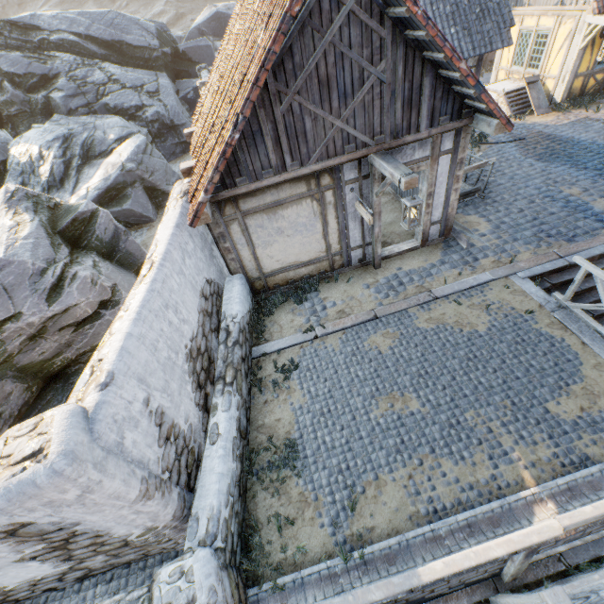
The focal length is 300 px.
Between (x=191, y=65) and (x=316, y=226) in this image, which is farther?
(x=191, y=65)

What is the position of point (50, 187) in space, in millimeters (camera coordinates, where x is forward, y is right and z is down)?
(11891, -9903, -4515)

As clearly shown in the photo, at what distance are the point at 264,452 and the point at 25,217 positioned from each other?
24.4ft

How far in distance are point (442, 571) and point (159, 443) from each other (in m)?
3.42

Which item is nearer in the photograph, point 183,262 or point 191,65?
point 183,262

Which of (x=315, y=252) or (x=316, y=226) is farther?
(x=315, y=252)

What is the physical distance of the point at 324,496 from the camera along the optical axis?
4711mm

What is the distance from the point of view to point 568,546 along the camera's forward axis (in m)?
5.45

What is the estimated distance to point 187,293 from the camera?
534 centimetres

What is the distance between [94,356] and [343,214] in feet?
18.0

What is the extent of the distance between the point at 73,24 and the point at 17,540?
2573 centimetres

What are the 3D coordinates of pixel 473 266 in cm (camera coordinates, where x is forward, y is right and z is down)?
(742, 421, -87)

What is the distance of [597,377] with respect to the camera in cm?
515

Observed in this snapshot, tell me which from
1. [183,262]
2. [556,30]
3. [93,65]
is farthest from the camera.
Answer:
[93,65]

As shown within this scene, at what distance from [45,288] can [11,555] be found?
4.63 metres

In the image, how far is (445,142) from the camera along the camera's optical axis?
6.42 m

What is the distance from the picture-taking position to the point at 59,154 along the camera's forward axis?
12.3 m

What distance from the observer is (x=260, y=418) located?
5.78 metres

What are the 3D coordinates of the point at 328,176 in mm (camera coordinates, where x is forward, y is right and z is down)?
(6281, 559, -2620)

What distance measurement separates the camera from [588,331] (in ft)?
18.7

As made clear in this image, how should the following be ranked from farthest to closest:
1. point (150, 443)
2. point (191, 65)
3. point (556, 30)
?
1. point (191, 65)
2. point (556, 30)
3. point (150, 443)

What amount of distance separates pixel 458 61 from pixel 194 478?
738 centimetres

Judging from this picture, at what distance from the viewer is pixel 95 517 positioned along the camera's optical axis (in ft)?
9.88
